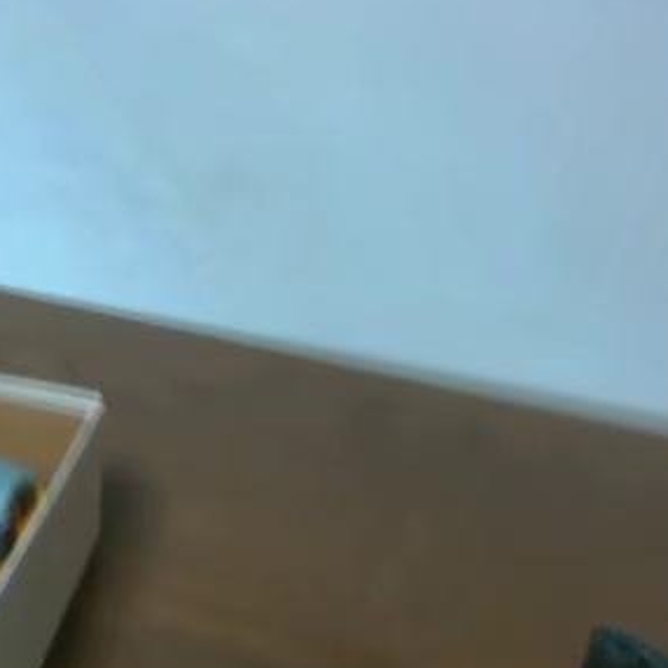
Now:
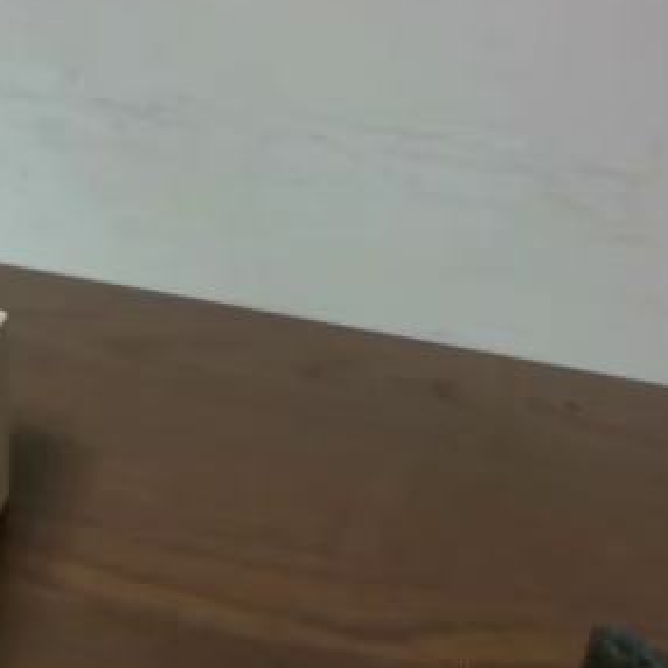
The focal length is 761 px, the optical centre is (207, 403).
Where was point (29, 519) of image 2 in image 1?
[115, 556]
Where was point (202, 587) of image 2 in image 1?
[255, 619]
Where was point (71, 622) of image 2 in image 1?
[150, 646]
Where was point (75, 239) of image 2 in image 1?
[150, 287]
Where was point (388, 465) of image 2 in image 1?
[419, 511]
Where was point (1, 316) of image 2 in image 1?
[99, 402]
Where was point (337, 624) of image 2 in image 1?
[364, 655]
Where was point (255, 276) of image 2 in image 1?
[309, 324]
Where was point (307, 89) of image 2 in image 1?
[359, 166]
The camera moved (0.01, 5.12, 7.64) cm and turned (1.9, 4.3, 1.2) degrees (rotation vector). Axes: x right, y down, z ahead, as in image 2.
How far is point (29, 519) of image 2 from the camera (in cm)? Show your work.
Same point in image 1: (115, 556)
Lens distortion: small
Corrected for the turn = (115, 556) rotated by (-1.9, -4.3, -1.2) degrees = (59, 587)
Disparity in y = 587 − 519 = 68 px
Pixels from centre = 587 − 403 = 184 px
Depth = (focal length × move down − pixels from centre × move ahead) ÷ disparity = (761 × 5.12 − 184 × 7.64) ÷ 68 = (3896.32 − 1405.76) ÷ 68 = 2490.56 ÷ 68 = 36.6 cm
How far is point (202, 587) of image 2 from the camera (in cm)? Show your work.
Same point in image 1: (255, 619)
Lens distortion: small
Corrected for the turn = (255, 619) rotated by (-1.9, -4.3, -1.2) degrees = (203, 646)
Disparity in y = 646 − 587 = 59 px
Pixels from centre = 646 − 403 = 243 px
Depth = (focal length × move down − pixels from centre × move ahead) ÷ disparity = (761 × 5.12 − 243 × 7.64) ÷ 59 = (3896.32 − 1856.52) ÷ 59 = 2039.8 ÷ 59 = 34.6 cm
